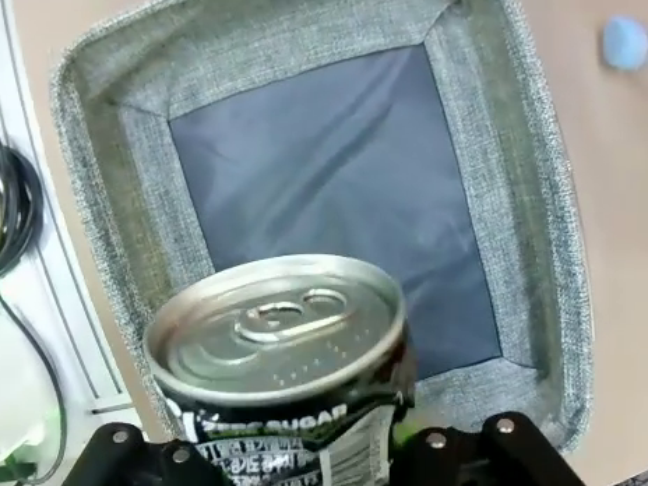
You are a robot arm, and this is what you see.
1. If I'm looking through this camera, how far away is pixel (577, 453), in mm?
330
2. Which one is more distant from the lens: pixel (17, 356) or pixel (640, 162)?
pixel (17, 356)
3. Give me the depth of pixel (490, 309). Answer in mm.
304
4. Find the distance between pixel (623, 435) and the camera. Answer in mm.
327
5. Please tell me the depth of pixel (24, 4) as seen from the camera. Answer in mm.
281
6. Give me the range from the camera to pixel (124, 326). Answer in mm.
227
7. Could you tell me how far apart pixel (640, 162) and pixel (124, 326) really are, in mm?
330
